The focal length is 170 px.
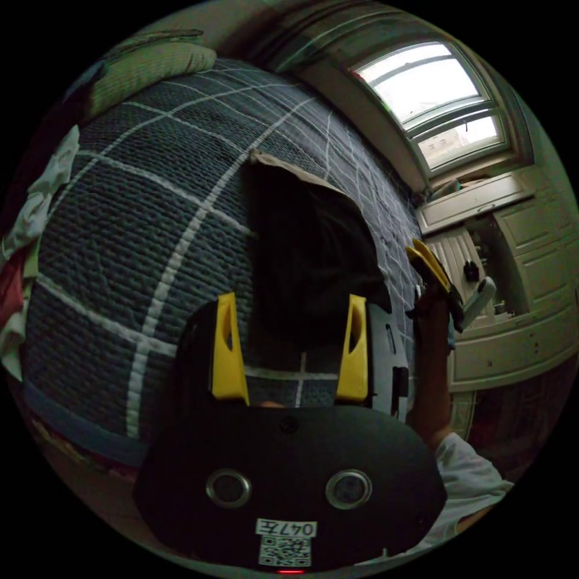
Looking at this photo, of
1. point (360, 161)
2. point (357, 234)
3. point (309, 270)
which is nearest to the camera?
point (309, 270)

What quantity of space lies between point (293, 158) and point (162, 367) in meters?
0.511

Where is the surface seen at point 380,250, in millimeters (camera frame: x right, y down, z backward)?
(365, -183, -633)

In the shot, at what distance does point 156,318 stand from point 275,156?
41.0cm

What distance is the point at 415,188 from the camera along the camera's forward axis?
5.717ft

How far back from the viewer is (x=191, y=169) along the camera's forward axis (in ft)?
0.637

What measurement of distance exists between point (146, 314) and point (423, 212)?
275.1cm

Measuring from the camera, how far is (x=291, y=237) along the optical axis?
0.256 m

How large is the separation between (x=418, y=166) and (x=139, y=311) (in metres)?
2.707

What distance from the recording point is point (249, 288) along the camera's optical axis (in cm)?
22.4

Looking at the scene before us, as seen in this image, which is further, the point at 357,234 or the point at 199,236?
the point at 357,234

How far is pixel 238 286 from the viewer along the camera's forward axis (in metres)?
0.214

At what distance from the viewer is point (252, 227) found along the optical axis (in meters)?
0.248

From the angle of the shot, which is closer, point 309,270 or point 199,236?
point 199,236

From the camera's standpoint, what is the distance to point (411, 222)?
1552 mm

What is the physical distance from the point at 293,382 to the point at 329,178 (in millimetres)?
552

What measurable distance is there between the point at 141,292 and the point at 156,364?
75mm

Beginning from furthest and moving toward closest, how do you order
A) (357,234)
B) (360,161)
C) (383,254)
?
(360,161) → (383,254) → (357,234)

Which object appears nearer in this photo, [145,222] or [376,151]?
[145,222]

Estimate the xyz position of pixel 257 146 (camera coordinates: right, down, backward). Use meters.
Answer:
(-0.077, -0.336, -0.295)

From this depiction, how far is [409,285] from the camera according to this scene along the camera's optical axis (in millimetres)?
877

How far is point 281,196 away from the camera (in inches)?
10.46

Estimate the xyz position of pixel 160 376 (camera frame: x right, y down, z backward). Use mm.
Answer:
(-134, 83, -131)
